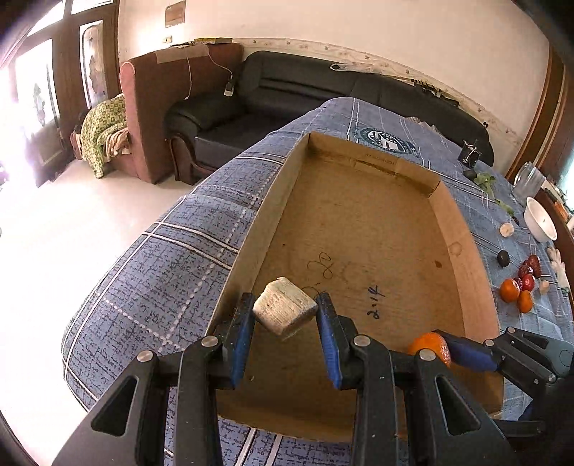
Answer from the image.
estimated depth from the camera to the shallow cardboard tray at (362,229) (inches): 7.9
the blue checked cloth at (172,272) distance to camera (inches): 5.7
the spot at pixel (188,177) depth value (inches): 52.3
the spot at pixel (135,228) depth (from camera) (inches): 43.0
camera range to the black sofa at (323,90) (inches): 44.6
